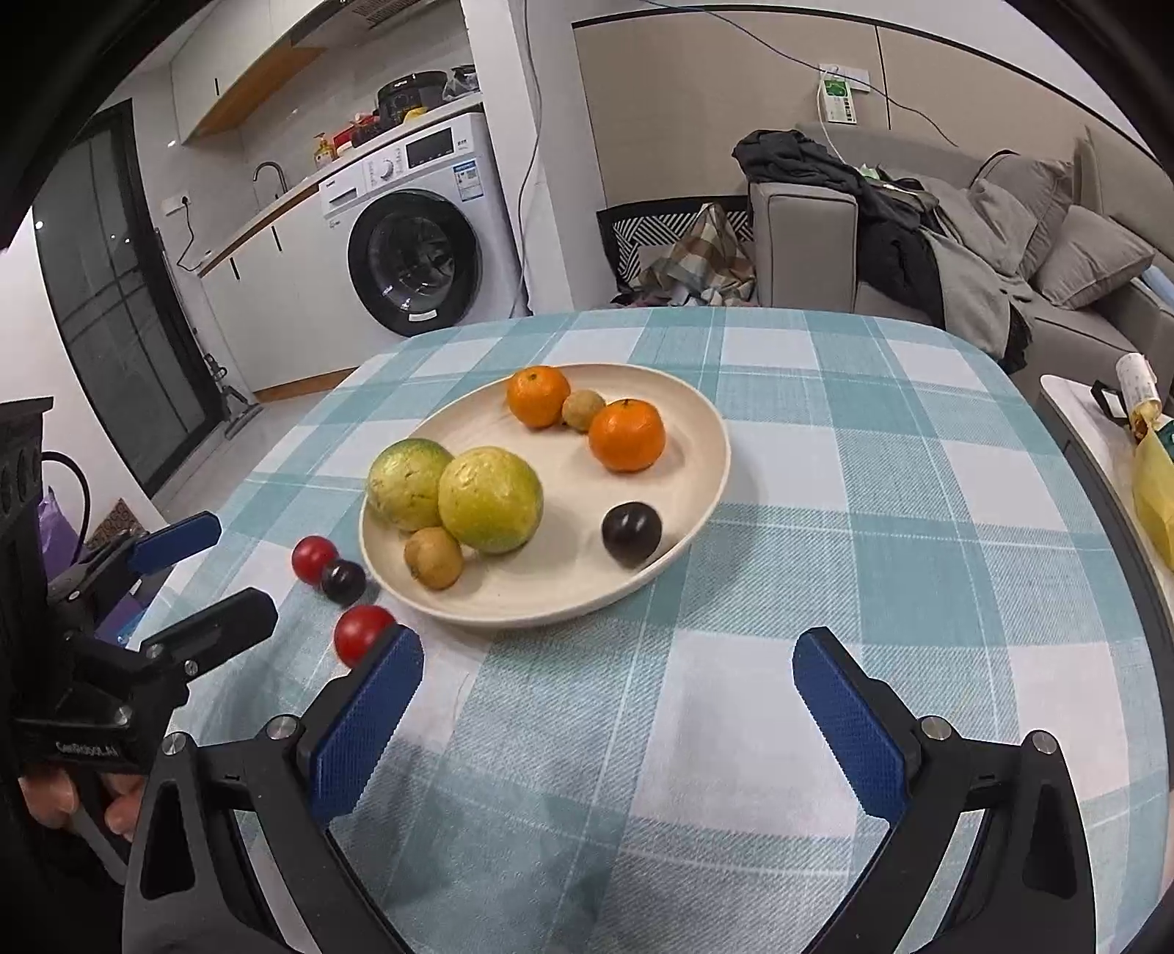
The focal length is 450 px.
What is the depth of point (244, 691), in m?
0.171
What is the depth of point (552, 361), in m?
0.367
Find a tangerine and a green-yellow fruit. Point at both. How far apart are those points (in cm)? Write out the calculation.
Tangerine: at (625, 435), depth: about 22.1 cm
Green-yellow fruit: at (491, 494), depth: about 18.1 cm
Difference across the image: about 6.4 cm
Depth difference = 22.1 - 18.1 = 4.0 cm
Total distance = sqrt(difference across the image^2 + depth difference^2) = sqrt(6.4^2 + 4.0^2) = 7.5 cm
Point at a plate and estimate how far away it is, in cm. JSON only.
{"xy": [564, 574], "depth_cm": 19.7}
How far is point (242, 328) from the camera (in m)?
1.491
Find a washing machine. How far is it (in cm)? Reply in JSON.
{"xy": [425, 256], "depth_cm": 129.3}
